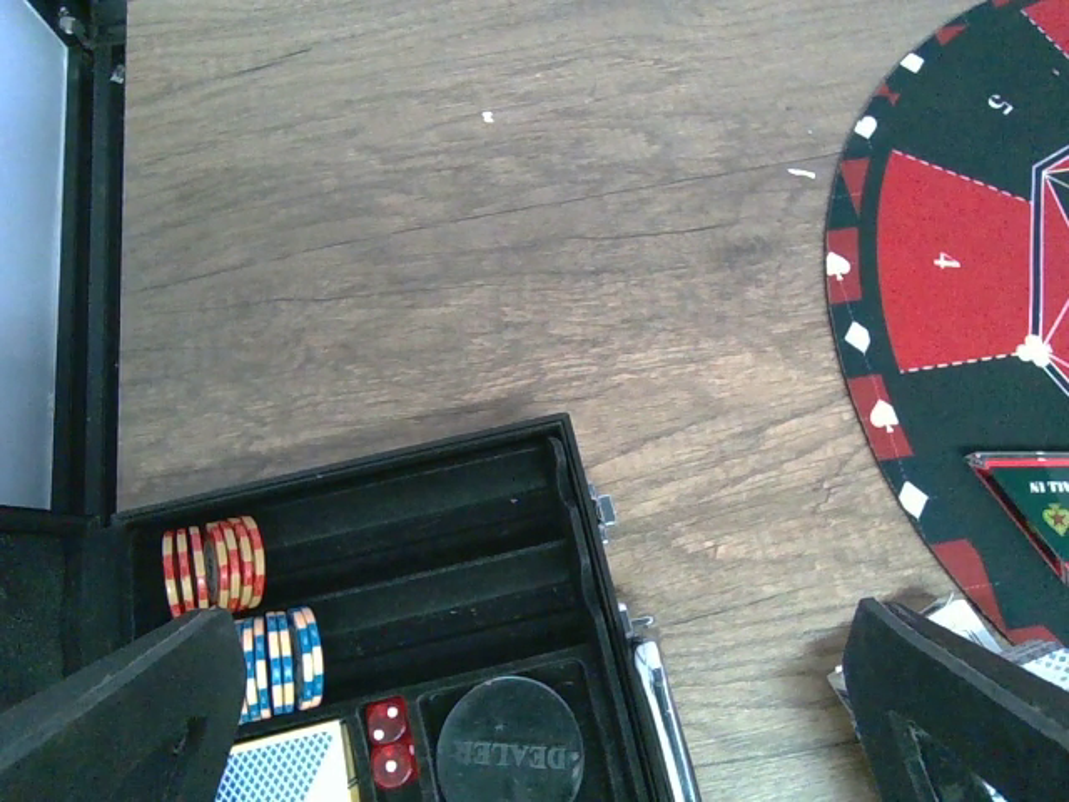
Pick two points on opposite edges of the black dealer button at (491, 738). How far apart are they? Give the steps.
True span ≈ 6.0 cm
Opposite edges: (438, 738), (583, 738)
Span in the image = 583 − 438 = 145 px
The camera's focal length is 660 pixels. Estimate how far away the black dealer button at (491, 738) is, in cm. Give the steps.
Depth = focal length × true span ÷ span in the image = 660 × 6.0 ÷ 145 = 27.3 cm
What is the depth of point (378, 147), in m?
0.377
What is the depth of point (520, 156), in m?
0.372
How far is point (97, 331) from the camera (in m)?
0.370
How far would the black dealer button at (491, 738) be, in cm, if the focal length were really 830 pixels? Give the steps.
Depth = focal length × true span ÷ span in the image = 830 × 6.0 ÷ 145 = 34.3 cm
